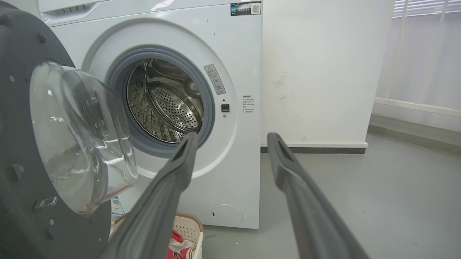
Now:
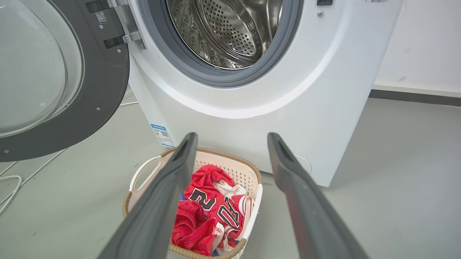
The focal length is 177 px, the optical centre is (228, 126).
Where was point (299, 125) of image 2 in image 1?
[226, 181]
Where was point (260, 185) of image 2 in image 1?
[201, 233]
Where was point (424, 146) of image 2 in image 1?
[325, 186]
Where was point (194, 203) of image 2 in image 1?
out of view
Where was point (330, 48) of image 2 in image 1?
[233, 133]
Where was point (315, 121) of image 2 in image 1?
[235, 177]
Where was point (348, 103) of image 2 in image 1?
[251, 163]
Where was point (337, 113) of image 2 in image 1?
[247, 171]
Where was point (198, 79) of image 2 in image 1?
[150, 153]
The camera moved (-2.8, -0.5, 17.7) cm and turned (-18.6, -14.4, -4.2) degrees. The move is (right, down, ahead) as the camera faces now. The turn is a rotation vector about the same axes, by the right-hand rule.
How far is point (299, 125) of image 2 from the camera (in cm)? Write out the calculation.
Same point in image 1: (226, 181)
Lens distortion: small
Without the rotation = (226, 181) rotated by (18.6, 14.4, 4.2) degrees = (269, 124)
Disparity in x = 269 - 299 = -30 px
Pixels from centre = 269 - 228 = 41 px
Depth = (focal length · move right - pixels from centre · move ahead) / disparity = (177 · (-2.8) - 41 · 17.7) / (-30) = (-495.6 - 725.7) / (-30) = -1221.3 / (-30) = 40.7 cm
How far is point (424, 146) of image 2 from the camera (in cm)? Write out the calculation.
Same point in image 1: (325, 186)
Lens distortion: too large to triangulate
Estimated depth ≈ 59.1 cm
